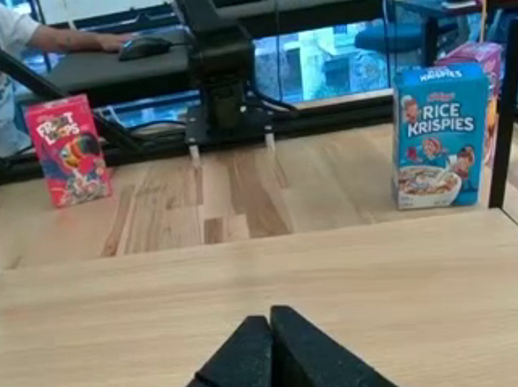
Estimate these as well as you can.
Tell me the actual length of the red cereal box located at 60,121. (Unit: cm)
Roughly 12.2 cm.

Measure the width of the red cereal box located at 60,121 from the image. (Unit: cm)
I'd put it at 7.2 cm.

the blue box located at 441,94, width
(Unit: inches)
Close to 3.0 in.

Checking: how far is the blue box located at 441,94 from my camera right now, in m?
Roughly 0.450 m.

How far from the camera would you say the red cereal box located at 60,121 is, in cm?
Its depth is about 60.8 cm.

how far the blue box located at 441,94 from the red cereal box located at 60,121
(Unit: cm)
That's roughly 40.7 cm.

